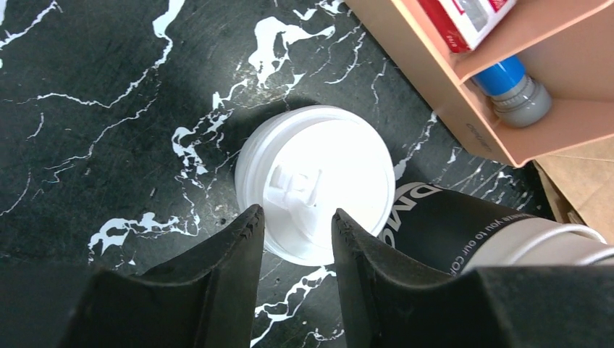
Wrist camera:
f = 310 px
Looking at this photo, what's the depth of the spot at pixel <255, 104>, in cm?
19.1 cm
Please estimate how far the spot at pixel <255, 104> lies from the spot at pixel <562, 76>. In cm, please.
19.7 cm
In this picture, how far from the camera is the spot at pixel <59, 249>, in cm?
18.3 cm
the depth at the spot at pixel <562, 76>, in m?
0.199 m
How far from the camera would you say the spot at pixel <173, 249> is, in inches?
8.0 in
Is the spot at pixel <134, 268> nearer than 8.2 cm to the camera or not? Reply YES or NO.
NO
